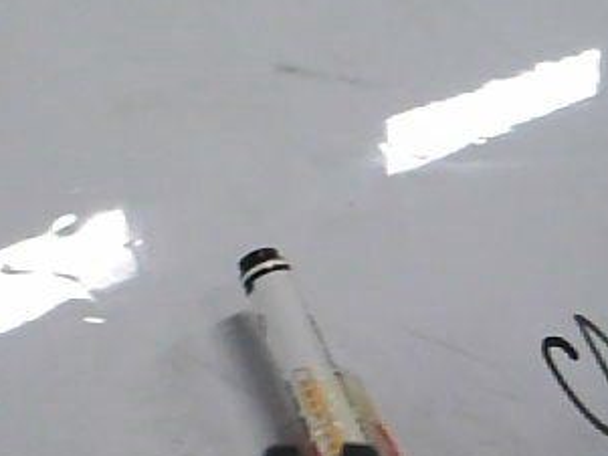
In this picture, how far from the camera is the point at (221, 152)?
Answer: 13.2 inches
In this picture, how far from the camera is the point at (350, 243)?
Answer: 13.3 inches
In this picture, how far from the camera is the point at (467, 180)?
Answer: 15.1 inches
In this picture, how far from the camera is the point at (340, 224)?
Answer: 13.4 inches
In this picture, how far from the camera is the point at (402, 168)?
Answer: 14.6 inches
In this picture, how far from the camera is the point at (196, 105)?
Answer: 13.5 inches
